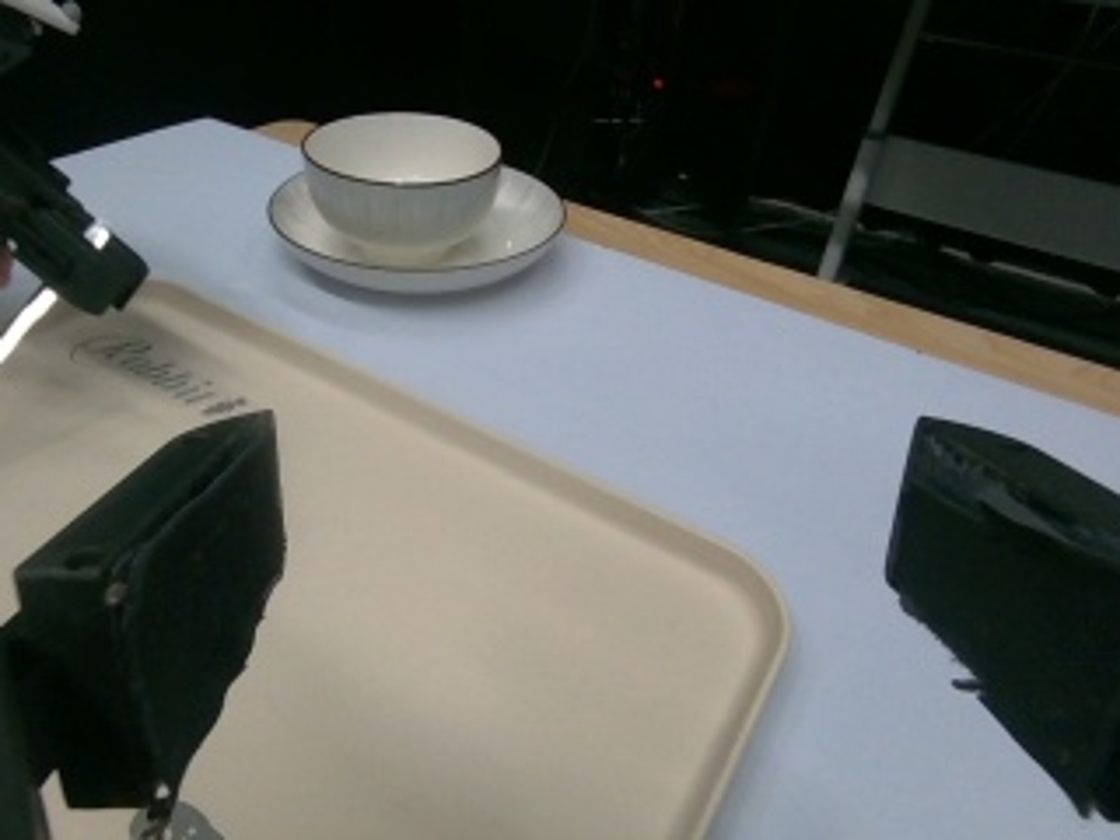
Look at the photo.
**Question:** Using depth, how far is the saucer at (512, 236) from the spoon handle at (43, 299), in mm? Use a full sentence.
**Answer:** The direct distance between the saucer at (512, 236) and the spoon handle at (43, 299) works out to 257 millimeters.

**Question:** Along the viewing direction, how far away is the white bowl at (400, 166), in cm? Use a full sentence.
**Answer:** From the viewpoint of this photo, the white bowl at (400, 166) is 47.5 centimeters away.

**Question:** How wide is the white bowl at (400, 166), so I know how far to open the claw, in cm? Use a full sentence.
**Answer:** The white bowl at (400, 166) has a width of 10.0 centimeters.

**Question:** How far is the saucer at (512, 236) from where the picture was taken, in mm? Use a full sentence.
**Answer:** In camera coordinates, the saucer at (512, 236) has a depth of 465 millimeters.

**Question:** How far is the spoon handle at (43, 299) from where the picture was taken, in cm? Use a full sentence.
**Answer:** The range from the camera to the spoon handle at (43, 299) is 30.2 centimeters.

